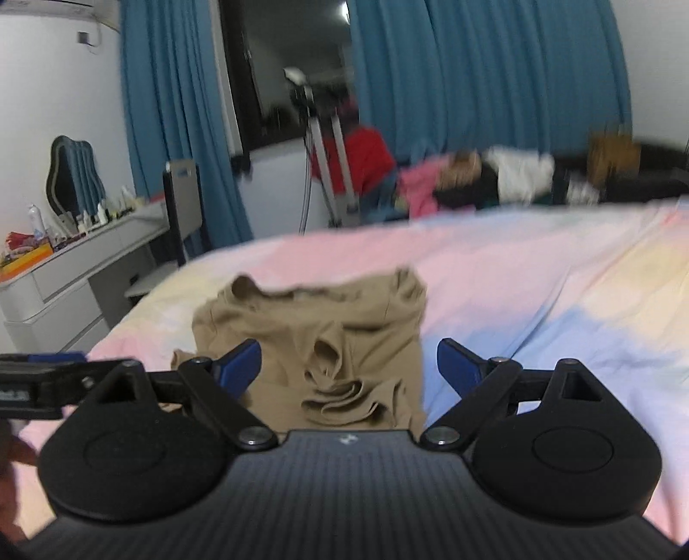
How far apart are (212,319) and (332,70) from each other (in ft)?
5.605

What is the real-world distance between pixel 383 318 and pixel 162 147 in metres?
1.955

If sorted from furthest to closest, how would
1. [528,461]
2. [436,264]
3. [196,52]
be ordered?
[196,52] → [436,264] → [528,461]

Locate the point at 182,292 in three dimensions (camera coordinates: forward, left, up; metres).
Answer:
(0.532, 0.310, -0.042)

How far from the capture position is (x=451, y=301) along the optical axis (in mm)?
379

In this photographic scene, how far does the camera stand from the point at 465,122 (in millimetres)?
1444

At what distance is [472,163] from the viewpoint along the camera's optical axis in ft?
3.788

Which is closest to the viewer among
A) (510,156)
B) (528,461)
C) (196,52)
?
(528,461)

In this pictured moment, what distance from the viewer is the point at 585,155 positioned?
1.348 m

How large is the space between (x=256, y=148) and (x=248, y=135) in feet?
0.387

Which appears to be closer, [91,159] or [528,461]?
[528,461]

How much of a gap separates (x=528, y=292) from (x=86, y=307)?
4.601ft

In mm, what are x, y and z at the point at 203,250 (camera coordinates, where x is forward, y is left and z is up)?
(1637, 815, 103)

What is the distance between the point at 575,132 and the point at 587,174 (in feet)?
0.823

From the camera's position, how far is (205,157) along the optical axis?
1.619 metres

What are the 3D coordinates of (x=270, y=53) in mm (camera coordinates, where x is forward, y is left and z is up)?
(1564, 484, 1293)

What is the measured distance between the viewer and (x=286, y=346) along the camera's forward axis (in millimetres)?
314

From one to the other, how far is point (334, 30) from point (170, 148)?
1.201m

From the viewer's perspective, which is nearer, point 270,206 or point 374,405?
point 374,405

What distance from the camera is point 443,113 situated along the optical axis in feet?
4.637

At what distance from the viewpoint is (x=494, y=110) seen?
4.575ft

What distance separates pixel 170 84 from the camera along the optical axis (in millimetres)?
1467

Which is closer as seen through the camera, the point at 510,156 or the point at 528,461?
the point at 528,461
